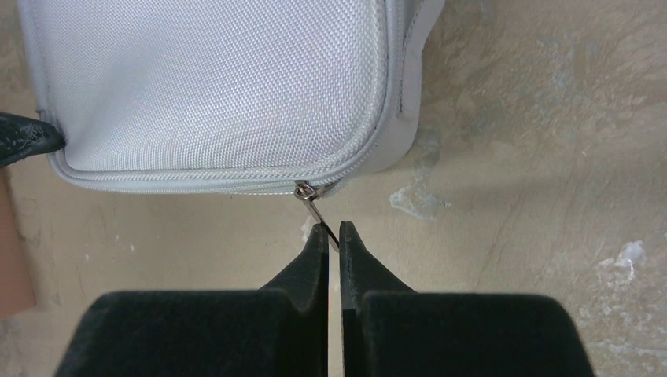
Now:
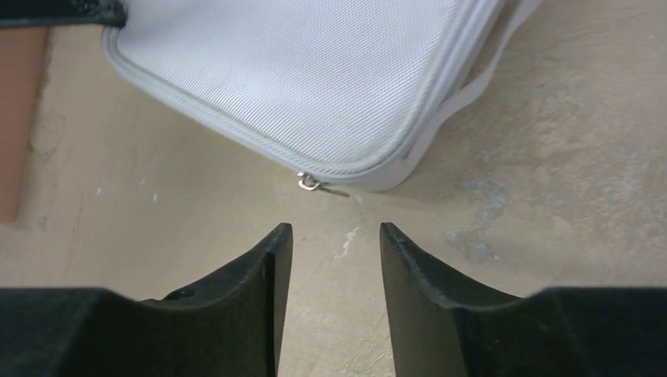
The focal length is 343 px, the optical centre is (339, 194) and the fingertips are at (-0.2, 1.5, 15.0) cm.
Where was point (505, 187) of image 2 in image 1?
[433, 128]
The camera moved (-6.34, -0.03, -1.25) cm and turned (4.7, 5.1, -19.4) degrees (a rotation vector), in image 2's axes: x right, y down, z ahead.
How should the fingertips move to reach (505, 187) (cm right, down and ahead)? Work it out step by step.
In image 1: (433, 128)
Lens distortion: small
With the camera's turn undone = (433, 128) rotated by (-4.7, -5.1, 19.4) degrees = (412, 186)
Shift in x = 412 - 505 = -93 px
Pixels from centre = 412 - 339 = 73 px
Depth = (focal length · move right - pixels from centre · move ahead) / shift = (343 · (-6.34) - 73 · (-1.25)) / (-93) = (-2174.62 - (-91.25)) / (-93) = -2083.37 / (-93) = 22.4 cm
Right of the camera = (x - centre x) · depth / focal length = (505 - 339) · 22.4 / 343 = 10.8 cm
Down from the camera = (y - centre y) · depth / focal length = (187 - 194) · 22.4 / 343 = -0.5 cm
Offset = (right, down, depth) - fingertips = (10.8, -0.5, 22.4) - (-0.2, 1.5, 15.0) = (11.0, -2.0, 7.4) cm
Between the fingers? no
